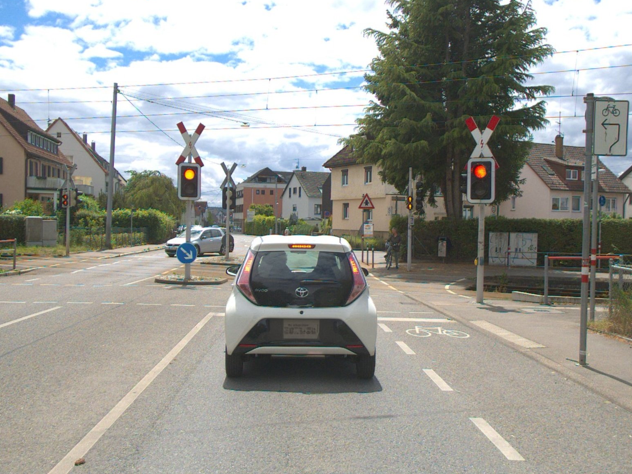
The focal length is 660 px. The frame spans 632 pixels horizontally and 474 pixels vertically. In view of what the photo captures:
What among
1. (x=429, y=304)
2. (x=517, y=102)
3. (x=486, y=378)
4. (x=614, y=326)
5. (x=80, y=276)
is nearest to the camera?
(x=486, y=378)

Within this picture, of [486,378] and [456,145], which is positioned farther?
[456,145]

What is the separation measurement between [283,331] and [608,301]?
600cm

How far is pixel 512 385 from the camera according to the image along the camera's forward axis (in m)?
6.81

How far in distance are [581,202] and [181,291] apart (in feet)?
176

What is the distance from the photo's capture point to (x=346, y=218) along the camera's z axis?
58563 mm

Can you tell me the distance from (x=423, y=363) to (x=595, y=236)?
2217 centimetres

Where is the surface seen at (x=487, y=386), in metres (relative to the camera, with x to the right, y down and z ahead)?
(1.75, 1.45, 6.78)

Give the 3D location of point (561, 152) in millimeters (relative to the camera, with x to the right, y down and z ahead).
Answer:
(24022, -7881, 64849)

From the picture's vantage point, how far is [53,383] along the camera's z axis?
6.55 meters

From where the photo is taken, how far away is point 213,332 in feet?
32.6

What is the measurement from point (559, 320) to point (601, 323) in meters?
1.38

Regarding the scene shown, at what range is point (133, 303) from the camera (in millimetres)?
13596

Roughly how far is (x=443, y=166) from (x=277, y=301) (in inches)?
942

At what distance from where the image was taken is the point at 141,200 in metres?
71.9

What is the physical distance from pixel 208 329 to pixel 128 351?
2137 millimetres

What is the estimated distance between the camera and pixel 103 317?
11.5 m

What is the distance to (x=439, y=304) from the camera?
14938 millimetres

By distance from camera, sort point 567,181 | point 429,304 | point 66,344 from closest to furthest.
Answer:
point 66,344 → point 429,304 → point 567,181

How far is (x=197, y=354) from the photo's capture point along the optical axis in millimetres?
8155

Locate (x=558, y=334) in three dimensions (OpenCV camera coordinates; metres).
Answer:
(3.73, 1.43, 10.26)

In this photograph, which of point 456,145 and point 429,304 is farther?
point 456,145

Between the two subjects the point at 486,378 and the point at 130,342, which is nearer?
the point at 486,378
